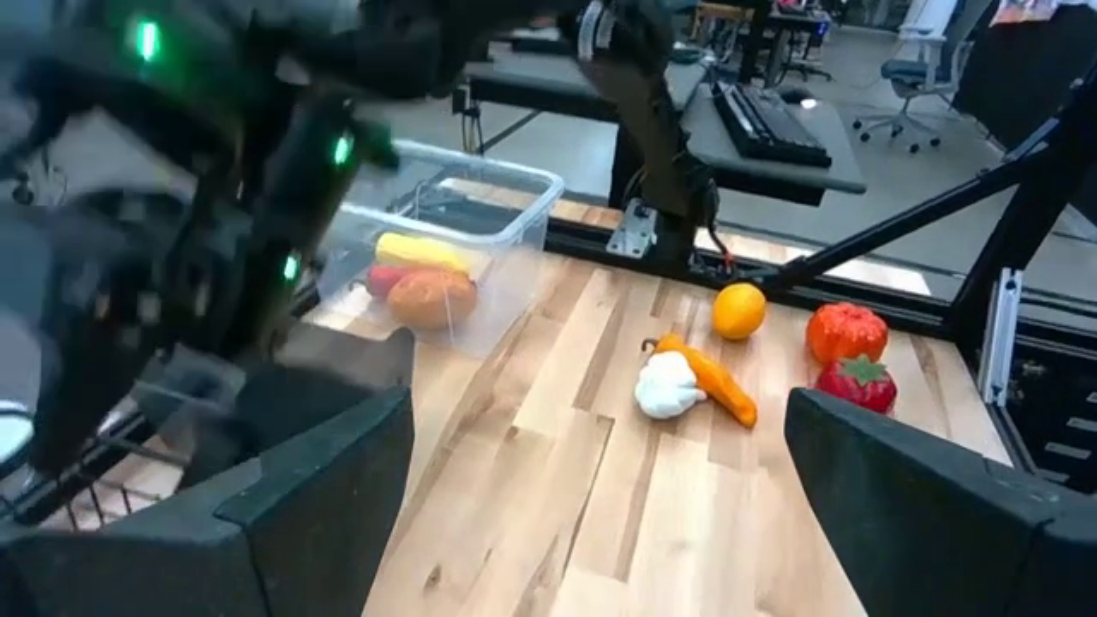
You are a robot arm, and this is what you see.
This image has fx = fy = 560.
The orange fruit at (741, 300) gets reached by a sideways scan starting at the image centre if the scan goes which way, right or left? Right
After exchanging the two side halves of this picture, would the left half contain the orange fruit at (741, 300)? Yes
